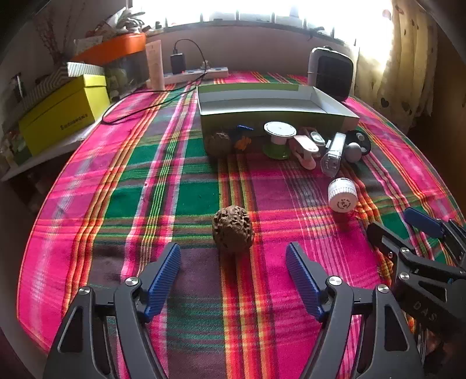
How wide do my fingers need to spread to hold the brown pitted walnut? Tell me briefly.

2.6 cm or so.

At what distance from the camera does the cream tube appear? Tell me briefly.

32.2 cm.

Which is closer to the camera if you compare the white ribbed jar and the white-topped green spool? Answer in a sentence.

It looks like the white ribbed jar is nearer.

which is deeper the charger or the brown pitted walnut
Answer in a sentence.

The farther one is the charger.

